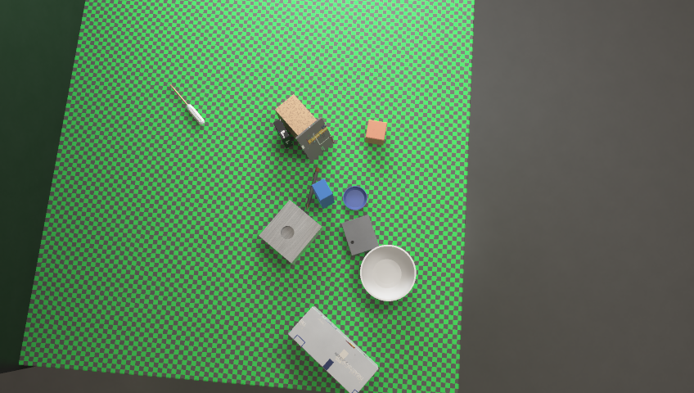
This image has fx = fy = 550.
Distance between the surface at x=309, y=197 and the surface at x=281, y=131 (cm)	14.9 centimeters
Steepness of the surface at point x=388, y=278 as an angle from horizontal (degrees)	0°
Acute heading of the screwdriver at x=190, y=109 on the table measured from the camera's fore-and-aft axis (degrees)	36°
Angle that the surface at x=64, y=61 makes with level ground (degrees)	90°
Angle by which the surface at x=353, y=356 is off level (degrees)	0°
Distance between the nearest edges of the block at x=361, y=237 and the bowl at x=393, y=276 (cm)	0.5 centimeters
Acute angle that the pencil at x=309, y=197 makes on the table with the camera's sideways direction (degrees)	76°
